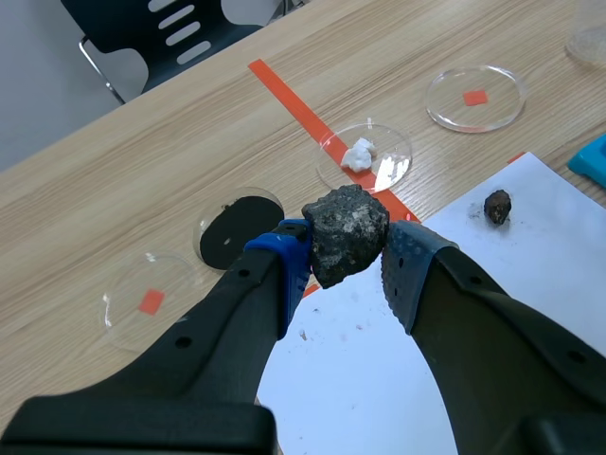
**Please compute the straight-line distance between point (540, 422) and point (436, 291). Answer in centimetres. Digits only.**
5.1

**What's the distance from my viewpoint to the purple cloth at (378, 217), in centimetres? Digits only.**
Not visible

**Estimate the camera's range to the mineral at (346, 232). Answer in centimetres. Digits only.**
12.7

